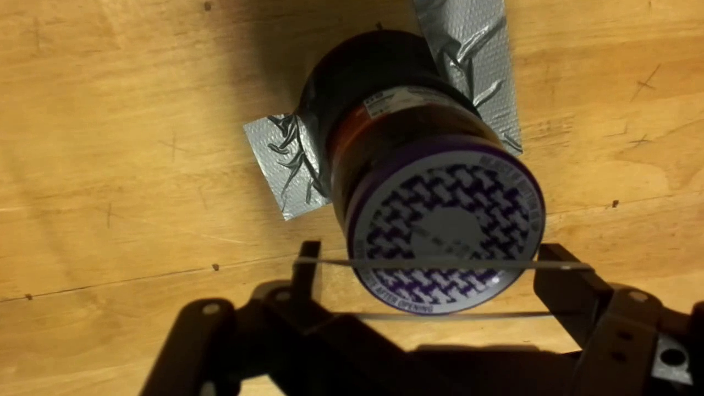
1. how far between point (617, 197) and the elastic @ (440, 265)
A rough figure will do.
approx. 23 centimeters
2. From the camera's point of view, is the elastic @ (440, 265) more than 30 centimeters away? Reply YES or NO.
NO
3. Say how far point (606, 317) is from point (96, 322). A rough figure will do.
approx. 34 centimeters
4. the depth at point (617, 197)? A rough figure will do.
approx. 29 centimeters
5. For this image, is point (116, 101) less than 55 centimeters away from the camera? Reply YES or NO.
YES
